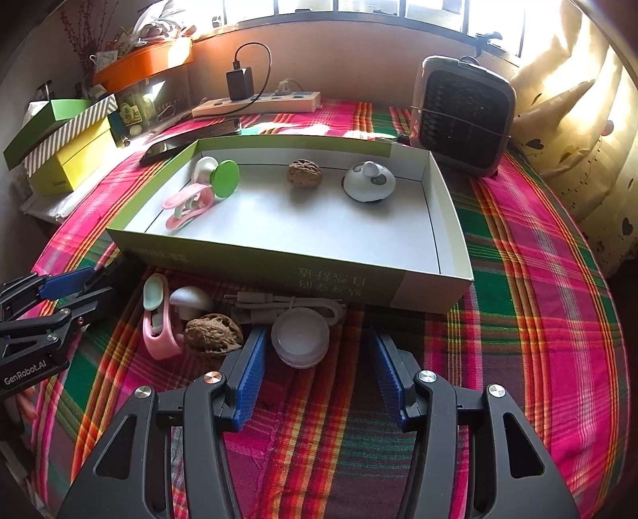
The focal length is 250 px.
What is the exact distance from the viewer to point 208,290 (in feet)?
0.470

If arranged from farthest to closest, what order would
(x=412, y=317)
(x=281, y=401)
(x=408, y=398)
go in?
1. (x=412, y=317)
2. (x=281, y=401)
3. (x=408, y=398)

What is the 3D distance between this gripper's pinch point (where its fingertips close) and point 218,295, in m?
0.065

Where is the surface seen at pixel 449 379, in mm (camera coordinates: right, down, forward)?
(71, 60, 107)

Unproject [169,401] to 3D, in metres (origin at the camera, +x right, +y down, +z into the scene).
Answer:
(-0.049, 0.044, 0.062)

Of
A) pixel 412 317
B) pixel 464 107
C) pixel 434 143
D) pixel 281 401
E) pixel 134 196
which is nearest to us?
pixel 281 401

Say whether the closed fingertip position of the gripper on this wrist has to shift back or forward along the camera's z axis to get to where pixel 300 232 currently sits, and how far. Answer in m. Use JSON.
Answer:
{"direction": "forward", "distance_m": 0.042}

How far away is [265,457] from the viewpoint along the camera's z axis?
0.086 m

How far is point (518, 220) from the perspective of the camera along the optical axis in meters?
0.190

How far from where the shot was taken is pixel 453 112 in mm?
189

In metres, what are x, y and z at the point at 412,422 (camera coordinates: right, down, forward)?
(0.030, 0.048, 0.062)

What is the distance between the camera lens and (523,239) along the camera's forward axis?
173 millimetres

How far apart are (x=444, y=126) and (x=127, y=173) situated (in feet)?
1.390

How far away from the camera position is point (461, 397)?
6.5 cm

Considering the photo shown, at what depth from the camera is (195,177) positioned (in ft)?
0.605

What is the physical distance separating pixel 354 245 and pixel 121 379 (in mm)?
177

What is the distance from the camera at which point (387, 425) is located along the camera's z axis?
9.6cm

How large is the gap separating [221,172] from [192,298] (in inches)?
4.56

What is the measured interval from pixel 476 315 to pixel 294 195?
0.164m

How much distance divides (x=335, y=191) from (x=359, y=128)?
184 millimetres

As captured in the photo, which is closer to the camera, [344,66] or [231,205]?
[231,205]

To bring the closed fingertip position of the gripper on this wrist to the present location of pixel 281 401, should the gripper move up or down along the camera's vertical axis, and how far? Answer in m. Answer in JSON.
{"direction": "down", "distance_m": 0.027}

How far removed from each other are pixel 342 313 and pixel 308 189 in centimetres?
11.7

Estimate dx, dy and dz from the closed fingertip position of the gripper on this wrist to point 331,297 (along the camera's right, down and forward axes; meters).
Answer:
(0.007, -0.021, 0.002)

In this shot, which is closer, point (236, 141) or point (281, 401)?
point (281, 401)

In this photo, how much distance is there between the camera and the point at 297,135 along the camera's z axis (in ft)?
0.664
